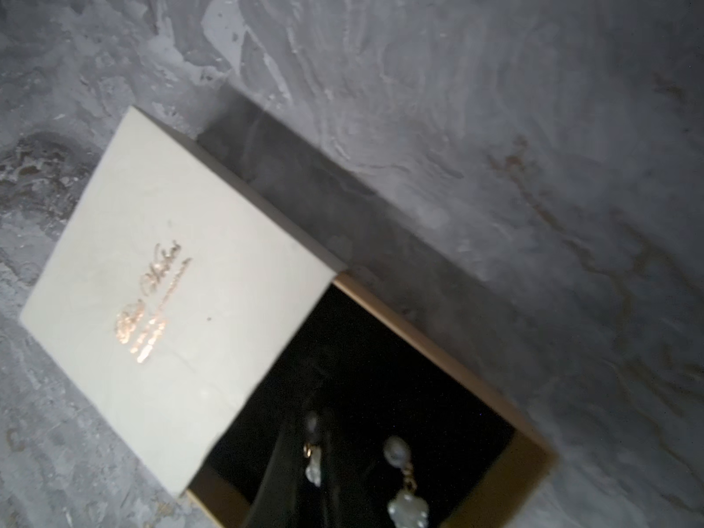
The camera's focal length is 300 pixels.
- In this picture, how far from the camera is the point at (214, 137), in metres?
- Roughly 0.126 metres from the viewpoint.
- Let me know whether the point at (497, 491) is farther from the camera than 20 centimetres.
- No.
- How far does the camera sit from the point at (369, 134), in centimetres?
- I'd estimate 12.1 centimetres.
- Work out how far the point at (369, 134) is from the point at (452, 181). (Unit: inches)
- approx 1.4 inches
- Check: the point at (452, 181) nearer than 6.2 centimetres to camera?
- No.
